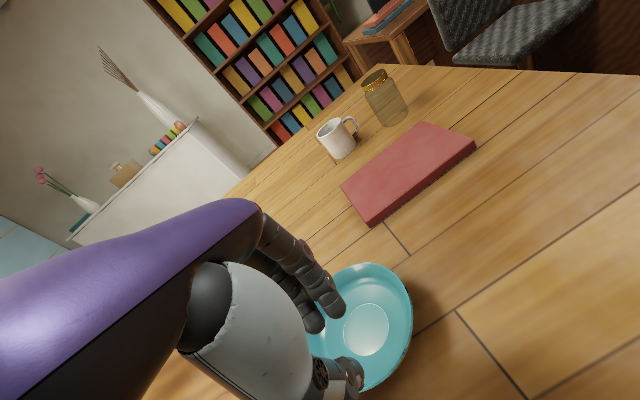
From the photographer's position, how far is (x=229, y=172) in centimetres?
335.7

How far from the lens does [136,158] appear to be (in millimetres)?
3795

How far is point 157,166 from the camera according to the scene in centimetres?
312.5

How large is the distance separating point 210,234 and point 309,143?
0.985 m

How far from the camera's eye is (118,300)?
0.081 metres

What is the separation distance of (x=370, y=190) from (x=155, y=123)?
4.017 meters

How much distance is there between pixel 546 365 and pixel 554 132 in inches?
14.03

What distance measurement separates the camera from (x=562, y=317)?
27.9 centimetres

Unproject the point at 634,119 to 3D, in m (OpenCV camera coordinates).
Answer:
(0.437, -0.112, 0.366)

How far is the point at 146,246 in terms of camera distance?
0.104m

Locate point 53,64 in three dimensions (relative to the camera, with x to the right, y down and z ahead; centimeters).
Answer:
(-315.2, -160.3, 311.7)

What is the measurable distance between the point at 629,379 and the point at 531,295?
93mm

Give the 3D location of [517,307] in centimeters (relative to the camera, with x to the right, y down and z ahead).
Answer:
(23.1, 12.6, 30.8)

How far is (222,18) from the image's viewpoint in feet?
10.106

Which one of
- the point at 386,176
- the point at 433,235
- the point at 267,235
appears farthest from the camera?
the point at 386,176

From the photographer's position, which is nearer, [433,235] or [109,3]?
[433,235]

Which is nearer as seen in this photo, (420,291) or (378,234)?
(420,291)

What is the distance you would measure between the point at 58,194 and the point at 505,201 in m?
5.263

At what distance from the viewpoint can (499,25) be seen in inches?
51.34

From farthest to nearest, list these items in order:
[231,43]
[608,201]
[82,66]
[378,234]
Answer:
[82,66] → [231,43] → [378,234] → [608,201]

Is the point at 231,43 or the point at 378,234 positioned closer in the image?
the point at 378,234

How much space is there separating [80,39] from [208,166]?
2035 mm

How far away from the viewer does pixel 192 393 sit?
50.9 centimetres
